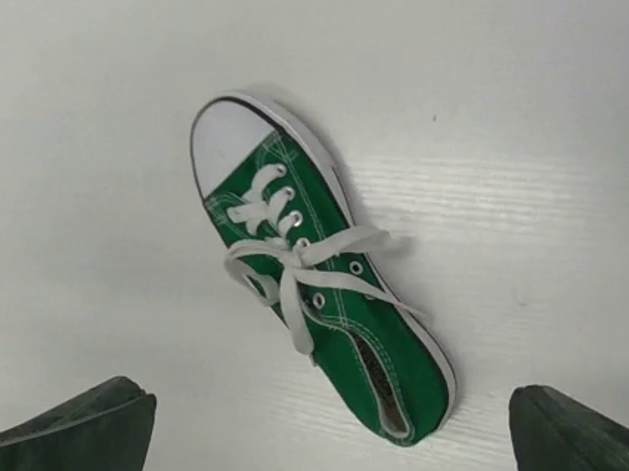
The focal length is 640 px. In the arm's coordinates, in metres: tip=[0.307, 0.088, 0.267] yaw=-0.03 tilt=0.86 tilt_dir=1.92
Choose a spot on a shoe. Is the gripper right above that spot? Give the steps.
Shoe: pixel (263, 164)
Spot straight below the gripper: (501, 303)
Gap right in the picture ≈ -0.142 m
Gap up in the picture ≈ 0.084 m
Picture right, in the arm's axes = (cos(yaw), sin(yaw)) = (cos(-0.03), sin(-0.03)) = (1.000, -0.030)
Picture up, in the arm's axes = (-sin(yaw), cos(yaw)) = (0.030, 1.000)
Move = gap right × picture right + gap up × picture up = -0.142 × (1.000, -0.030) + 0.084 × (0.030, 1.000) = (-0.139, 0.088) m
New position = tip + move = (0.307, 0.088) + (-0.139, 0.088) = (0.168, 0.176) m
Distance to move = √((-0.139)² + 0.088²) = 0.165 m
Lined up (within 0.02 m)? 0.165 ≥ 0.02, so no
